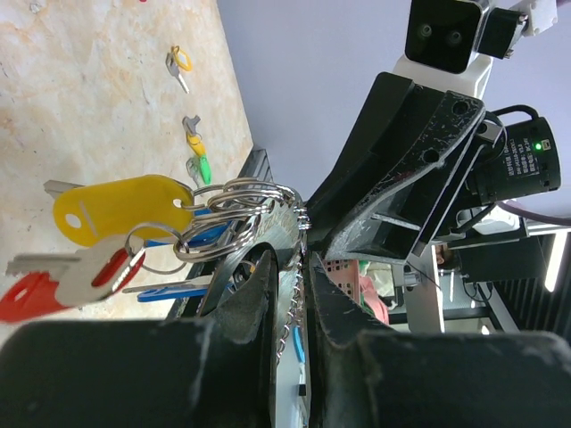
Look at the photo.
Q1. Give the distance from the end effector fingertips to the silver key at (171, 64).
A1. approx. 355 millimetres

